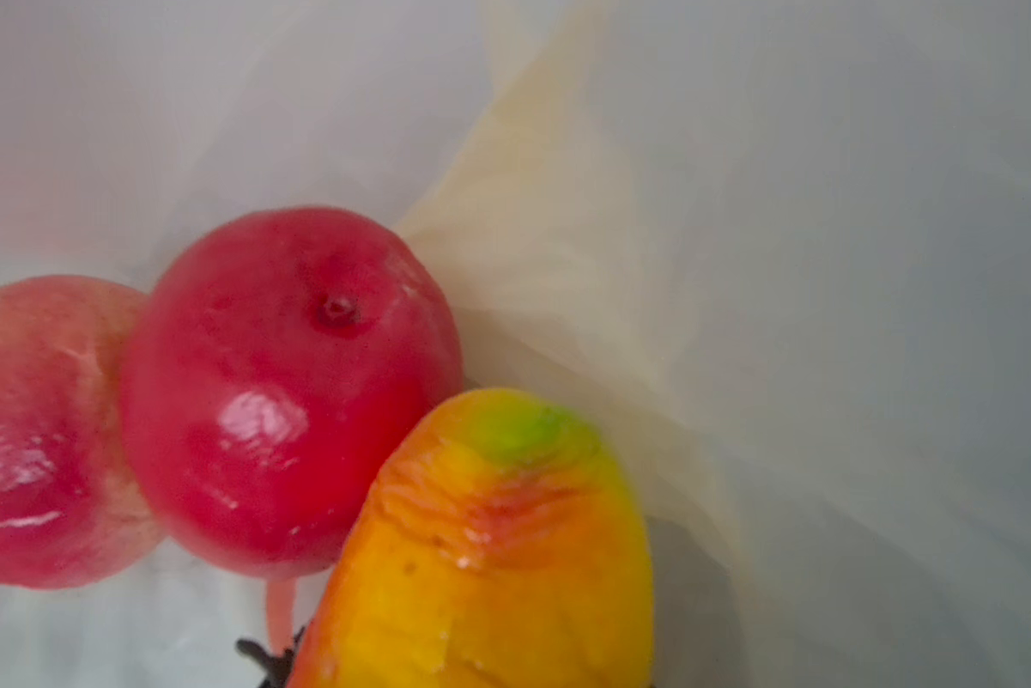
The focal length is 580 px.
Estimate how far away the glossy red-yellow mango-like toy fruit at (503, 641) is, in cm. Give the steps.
Real size ≈ 4.1 cm
Edge pixels: (312, 623), (653, 656)
Size in pixels = √((653 − 312)² + (656 − 623)²) = 343 px
Distance from the camera = focal length × real size / size in pixels = 580 × 4.1 / 343 = 6.9 cm
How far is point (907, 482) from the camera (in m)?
0.107
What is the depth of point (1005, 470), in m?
0.104
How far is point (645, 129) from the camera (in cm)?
14.8
